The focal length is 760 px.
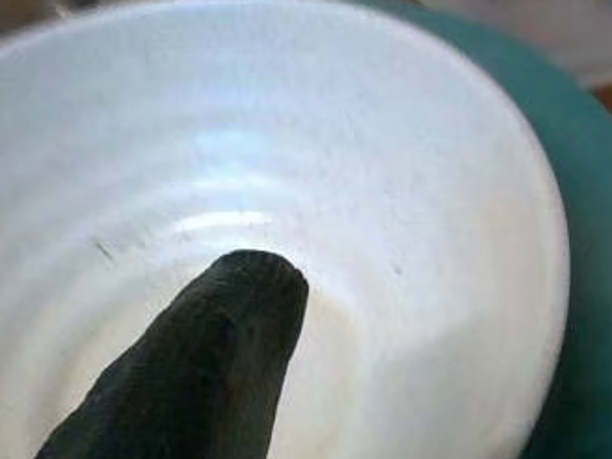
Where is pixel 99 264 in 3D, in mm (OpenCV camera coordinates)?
(-52, 9, 202)

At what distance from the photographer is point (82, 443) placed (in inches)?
2.68

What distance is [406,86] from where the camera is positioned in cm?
16.2

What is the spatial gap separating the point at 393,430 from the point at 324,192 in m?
0.063

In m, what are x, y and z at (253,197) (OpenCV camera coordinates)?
(-0.013, -0.008, 0.198)

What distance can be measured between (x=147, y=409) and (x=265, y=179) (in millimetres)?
131

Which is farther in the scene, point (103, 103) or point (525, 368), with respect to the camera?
point (103, 103)

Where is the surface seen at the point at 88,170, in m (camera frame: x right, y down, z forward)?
(-0.055, -0.016, 0.201)

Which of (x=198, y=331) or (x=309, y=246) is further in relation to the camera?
(x=309, y=246)

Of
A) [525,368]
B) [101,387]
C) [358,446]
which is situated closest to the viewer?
[101,387]

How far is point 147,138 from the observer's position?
0.201m

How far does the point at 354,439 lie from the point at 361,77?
0.264 feet

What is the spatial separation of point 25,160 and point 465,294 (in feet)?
0.385

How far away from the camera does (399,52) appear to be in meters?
0.162

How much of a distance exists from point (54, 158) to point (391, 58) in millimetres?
92

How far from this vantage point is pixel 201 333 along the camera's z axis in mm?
80

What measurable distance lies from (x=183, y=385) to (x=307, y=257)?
0.387ft

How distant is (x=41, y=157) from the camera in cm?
19.9

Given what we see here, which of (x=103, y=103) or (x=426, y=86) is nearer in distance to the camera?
(x=426, y=86)

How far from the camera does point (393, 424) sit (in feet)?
0.501

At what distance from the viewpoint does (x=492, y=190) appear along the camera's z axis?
0.459 feet

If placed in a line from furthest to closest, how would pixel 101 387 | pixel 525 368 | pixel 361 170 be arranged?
pixel 361 170 → pixel 525 368 → pixel 101 387

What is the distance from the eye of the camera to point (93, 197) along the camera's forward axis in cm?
20.2
